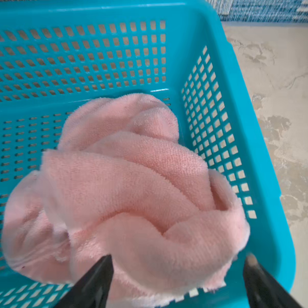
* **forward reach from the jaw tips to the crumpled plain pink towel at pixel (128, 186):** 5.5 cm
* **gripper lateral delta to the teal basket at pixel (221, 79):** 4.3 cm right
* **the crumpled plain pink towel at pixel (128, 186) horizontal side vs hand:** left
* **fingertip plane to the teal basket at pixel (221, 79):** 11.1 cm
